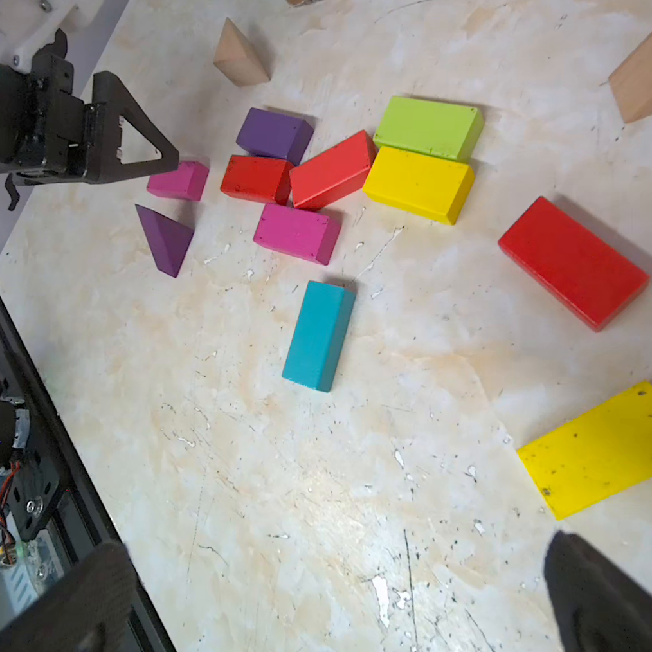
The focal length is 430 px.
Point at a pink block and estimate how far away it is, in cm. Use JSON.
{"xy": [298, 232], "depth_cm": 29.3}
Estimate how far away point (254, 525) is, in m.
0.28
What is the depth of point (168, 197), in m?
0.40
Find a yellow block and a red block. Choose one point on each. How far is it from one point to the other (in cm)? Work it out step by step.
Yellow block: at (628, 438), depth ≈ 17.9 cm
Red block: at (585, 272), depth ≈ 20.0 cm
Difference in the image plane ≈ 6.6 cm
Depth difference = 20.0 - 17.9 = 2.1 cm
Distance = sqrt(difference in the image plane^2 + depth difference^2) = sqrt(6.6^2 + 2.1^2) = 6.9 cm
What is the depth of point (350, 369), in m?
0.27
